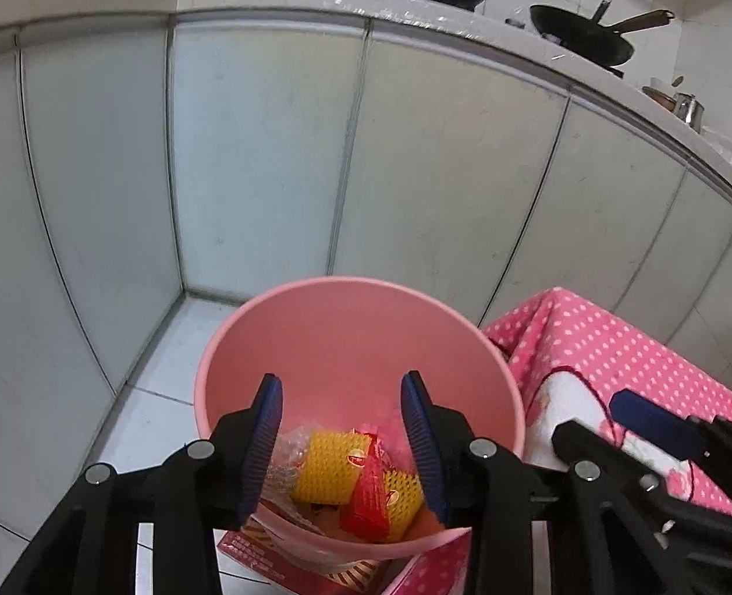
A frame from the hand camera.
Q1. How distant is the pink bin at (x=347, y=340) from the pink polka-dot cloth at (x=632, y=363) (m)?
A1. Somewhere around 0.303 meters.

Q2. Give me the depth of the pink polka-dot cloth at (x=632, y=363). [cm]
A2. 29.7 centimeters from the camera.

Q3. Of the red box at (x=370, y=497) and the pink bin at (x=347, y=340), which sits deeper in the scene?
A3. The pink bin is the more distant one.

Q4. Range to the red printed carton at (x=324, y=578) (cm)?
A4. Roughly 29.5 centimeters.

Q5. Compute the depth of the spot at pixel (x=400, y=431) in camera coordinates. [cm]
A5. The spot at pixel (x=400, y=431) sits about 37.9 centimeters away.

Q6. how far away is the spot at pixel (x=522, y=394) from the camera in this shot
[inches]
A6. 12.4 inches or so.

